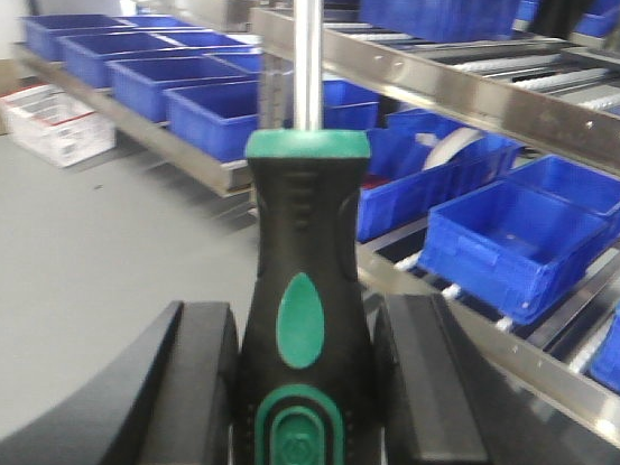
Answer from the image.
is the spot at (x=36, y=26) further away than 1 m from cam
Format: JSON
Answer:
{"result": true}
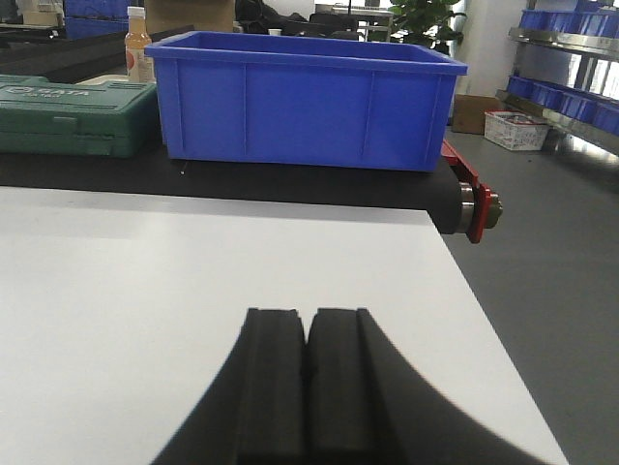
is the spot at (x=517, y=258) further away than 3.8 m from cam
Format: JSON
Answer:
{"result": false}
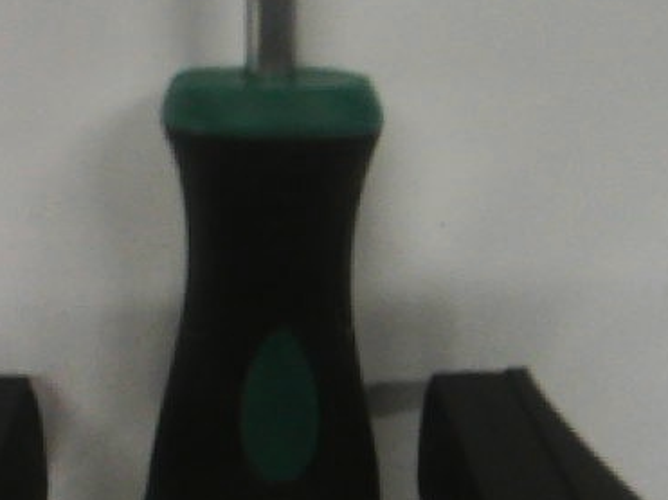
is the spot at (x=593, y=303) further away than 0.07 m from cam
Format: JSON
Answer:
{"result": true}
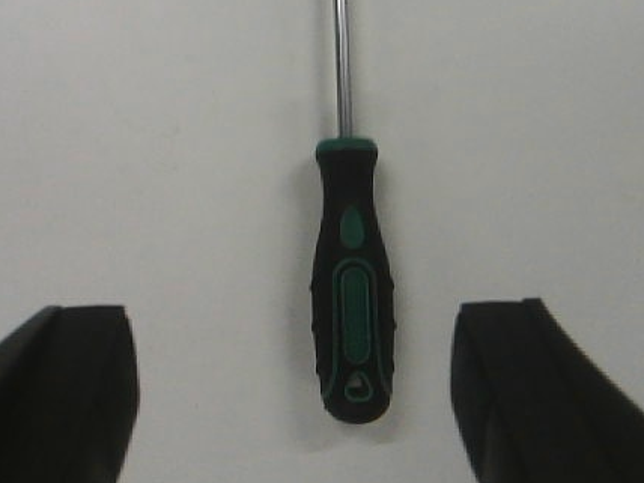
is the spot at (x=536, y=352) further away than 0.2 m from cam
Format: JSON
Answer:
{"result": false}
